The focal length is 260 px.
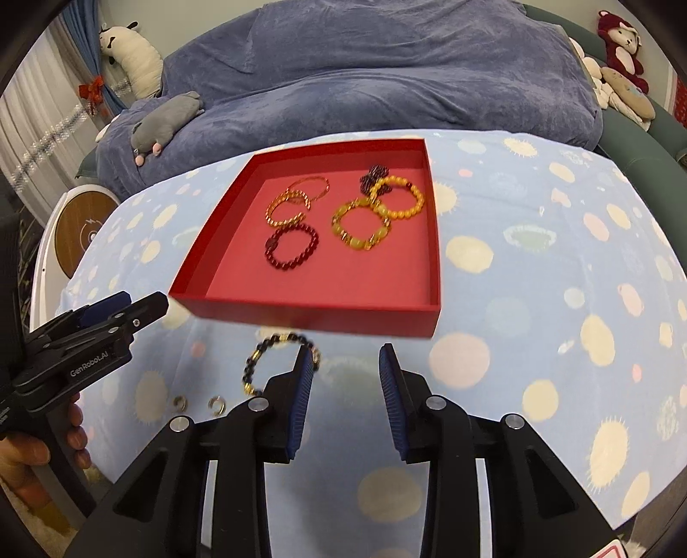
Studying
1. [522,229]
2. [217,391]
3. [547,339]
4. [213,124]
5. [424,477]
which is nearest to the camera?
[424,477]

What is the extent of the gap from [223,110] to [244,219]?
102.1 centimetres

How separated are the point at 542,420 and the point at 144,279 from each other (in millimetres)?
503

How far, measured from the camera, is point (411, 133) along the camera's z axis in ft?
1.276

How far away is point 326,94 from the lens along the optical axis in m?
0.722

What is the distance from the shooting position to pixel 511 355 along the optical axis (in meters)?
0.180

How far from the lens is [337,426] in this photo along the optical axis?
0.592ft

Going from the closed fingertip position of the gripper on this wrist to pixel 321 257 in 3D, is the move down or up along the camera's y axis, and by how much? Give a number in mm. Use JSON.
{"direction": "up", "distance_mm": 69}

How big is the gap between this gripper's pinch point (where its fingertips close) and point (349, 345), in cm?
8.6

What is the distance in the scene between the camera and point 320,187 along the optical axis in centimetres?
33.6

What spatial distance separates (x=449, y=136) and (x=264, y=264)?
359 millimetres

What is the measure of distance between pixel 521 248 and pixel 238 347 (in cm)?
29.9

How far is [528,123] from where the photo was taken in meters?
0.615

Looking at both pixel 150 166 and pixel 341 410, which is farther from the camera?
pixel 150 166

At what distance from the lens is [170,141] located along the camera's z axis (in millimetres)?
855

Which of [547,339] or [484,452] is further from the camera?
[547,339]

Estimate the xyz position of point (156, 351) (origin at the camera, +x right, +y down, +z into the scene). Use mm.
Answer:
(-219, 72, 246)

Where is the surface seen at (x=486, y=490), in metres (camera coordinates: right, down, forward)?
(0.102, 0.144, 0.130)

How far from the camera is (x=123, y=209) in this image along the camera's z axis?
51.3 centimetres

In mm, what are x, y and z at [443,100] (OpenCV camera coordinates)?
(315, -602, 650)

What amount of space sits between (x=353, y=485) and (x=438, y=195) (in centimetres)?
30.8

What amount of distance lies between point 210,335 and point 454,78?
3.485ft

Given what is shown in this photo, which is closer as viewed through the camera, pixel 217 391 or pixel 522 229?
pixel 217 391

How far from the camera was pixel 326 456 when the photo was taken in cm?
16.9

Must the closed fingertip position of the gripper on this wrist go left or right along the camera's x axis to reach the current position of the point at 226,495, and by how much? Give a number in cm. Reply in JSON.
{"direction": "left", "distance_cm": 2.8}

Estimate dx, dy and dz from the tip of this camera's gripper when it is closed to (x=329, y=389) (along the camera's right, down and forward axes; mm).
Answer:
(-13, 41, 69)

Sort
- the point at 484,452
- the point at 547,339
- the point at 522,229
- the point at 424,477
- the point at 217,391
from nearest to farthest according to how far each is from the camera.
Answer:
the point at 484,452, the point at 424,477, the point at 547,339, the point at 217,391, the point at 522,229
